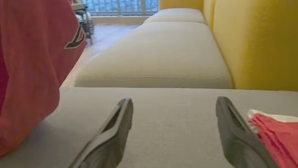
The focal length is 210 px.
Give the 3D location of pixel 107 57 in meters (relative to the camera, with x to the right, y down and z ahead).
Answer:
(-0.160, -0.104, 0.839)

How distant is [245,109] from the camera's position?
38.8 centimetres

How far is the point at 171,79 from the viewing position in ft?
2.25

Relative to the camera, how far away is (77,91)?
522 mm

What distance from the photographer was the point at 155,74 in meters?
0.70

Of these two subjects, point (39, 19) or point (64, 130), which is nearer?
point (39, 19)

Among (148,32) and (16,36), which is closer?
(16,36)

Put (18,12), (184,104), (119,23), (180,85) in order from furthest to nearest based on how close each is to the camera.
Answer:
(119,23) > (180,85) > (184,104) > (18,12)

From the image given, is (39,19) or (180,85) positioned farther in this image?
(180,85)

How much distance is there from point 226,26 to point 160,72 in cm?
43.8

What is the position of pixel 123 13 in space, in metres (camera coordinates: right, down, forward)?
(-0.509, -1.383, 4.205)

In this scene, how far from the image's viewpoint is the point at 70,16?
0.953 ft

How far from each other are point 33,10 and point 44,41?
39 millimetres

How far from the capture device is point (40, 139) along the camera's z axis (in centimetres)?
35.3

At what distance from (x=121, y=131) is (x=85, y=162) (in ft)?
0.07

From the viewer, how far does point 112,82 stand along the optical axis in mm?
723

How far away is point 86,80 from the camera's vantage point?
0.75 metres

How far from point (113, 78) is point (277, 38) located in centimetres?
51.5

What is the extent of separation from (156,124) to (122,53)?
55.1cm

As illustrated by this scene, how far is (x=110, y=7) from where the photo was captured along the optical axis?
4.20 meters

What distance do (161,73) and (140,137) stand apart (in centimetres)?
39.1

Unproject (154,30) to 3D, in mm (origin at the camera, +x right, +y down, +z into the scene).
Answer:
(35, -330, 1292)

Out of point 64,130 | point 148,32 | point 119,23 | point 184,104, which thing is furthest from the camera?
point 119,23
